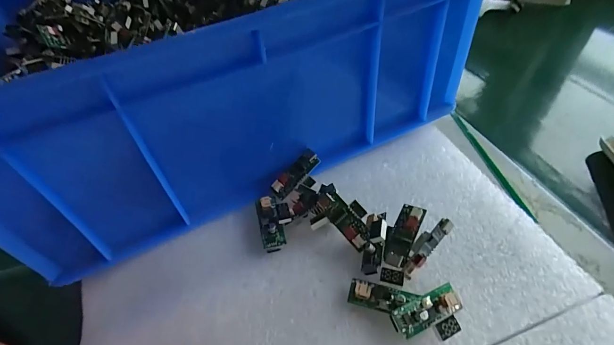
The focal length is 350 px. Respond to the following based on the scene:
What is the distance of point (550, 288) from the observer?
0.182m

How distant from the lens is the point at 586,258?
0.229 m

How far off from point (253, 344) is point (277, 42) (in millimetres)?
154

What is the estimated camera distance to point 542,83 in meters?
0.627

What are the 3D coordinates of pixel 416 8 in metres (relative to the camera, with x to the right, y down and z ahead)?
(0.064, -0.096, 0.203)

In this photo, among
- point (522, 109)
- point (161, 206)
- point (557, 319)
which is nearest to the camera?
point (557, 319)

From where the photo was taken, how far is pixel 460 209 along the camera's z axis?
0.222 meters

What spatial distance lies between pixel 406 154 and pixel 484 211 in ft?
0.225

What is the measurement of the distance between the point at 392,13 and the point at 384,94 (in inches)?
2.64

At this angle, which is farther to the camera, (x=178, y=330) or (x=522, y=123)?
(x=522, y=123)

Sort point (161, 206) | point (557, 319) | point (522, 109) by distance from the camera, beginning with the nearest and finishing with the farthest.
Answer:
point (557, 319)
point (161, 206)
point (522, 109)

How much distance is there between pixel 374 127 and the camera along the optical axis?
0.266 metres

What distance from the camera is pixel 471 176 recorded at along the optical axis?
0.241 metres

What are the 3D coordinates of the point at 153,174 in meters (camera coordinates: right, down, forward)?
(-0.087, 0.001, 0.195)

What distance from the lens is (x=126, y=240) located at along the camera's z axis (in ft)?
0.724

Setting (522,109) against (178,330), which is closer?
(178,330)

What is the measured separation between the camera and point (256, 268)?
0.681 ft

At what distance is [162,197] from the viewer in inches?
8.31

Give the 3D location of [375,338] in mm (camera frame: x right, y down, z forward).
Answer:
(34, 83, 174)

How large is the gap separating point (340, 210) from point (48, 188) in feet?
0.508

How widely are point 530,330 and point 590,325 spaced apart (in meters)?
0.028

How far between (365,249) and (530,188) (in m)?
0.159

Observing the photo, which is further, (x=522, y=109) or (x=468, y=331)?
(x=522, y=109)
